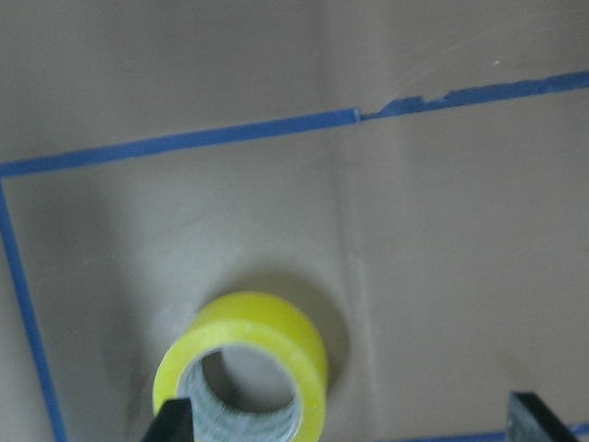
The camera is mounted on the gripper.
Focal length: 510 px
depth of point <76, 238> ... 36.3 cm
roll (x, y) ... <245, 388>
